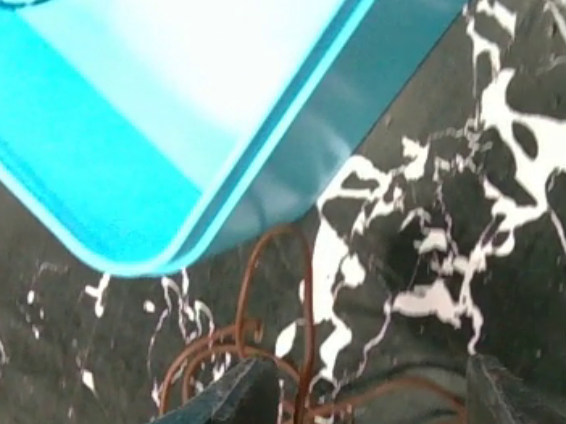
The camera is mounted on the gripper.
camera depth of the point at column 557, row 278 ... 0.166m
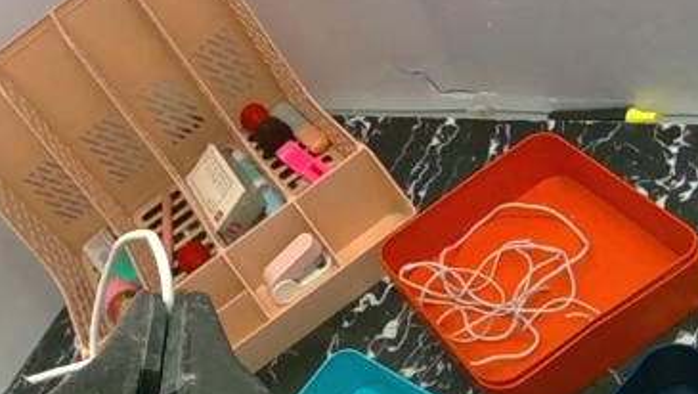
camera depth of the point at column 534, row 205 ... 0.760m
